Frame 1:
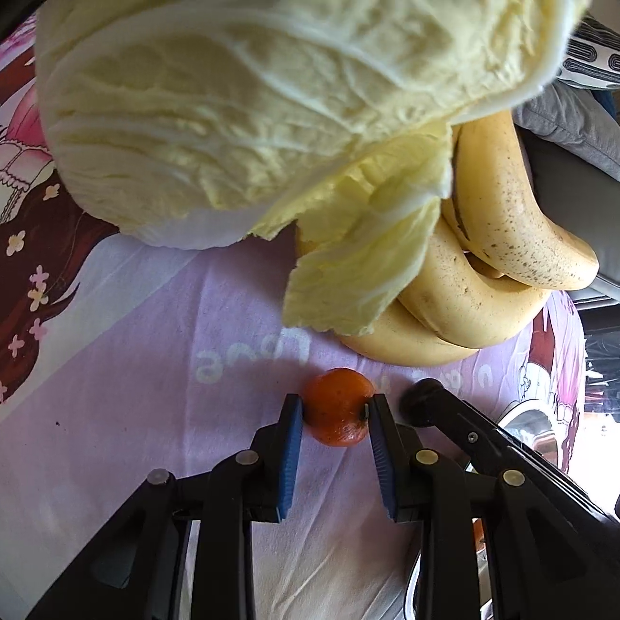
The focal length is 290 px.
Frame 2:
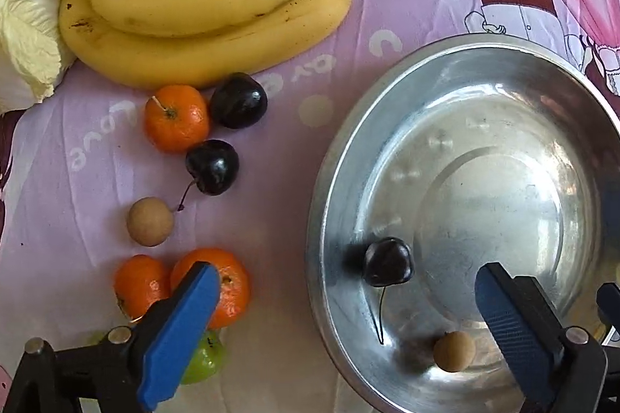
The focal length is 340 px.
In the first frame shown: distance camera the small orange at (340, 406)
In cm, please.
The camera depth at the small orange at (340, 406) is 11.1 cm.

